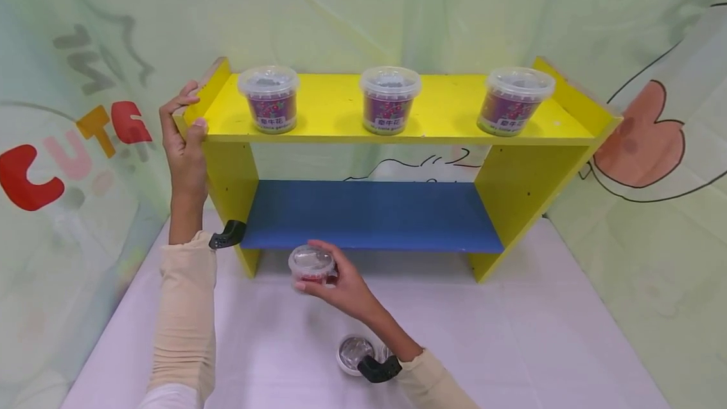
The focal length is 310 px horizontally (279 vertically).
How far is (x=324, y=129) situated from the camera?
14.92 inches

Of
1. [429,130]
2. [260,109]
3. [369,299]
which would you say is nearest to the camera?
[260,109]

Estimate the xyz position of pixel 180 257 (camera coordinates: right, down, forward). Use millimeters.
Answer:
(-218, 70, 346)

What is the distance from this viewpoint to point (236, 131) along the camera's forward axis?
370 mm

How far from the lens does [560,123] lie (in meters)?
0.410

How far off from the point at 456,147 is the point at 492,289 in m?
0.344

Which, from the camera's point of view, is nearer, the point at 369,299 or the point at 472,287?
the point at 369,299

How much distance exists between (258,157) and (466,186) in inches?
18.42

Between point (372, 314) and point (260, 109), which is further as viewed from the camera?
point (372, 314)

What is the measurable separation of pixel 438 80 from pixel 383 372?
18.84 inches

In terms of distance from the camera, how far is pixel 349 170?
0.723 metres

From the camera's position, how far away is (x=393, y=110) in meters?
0.346

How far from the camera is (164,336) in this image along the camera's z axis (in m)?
0.331

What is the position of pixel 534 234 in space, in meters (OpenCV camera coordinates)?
(0.426, 0.084, 0.821)

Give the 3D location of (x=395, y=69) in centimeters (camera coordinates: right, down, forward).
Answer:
(3.5, -16.8, 34.9)

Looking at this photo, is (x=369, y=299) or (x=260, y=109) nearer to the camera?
(x=260, y=109)

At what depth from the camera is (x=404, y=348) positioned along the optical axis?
1.343 ft

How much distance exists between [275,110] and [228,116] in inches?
3.77

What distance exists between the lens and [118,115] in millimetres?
545

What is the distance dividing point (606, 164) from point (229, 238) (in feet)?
2.523

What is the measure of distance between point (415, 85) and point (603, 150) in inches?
23.13

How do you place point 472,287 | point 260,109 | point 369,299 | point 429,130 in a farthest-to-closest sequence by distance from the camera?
point 472,287
point 369,299
point 429,130
point 260,109

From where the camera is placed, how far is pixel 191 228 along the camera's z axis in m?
0.369
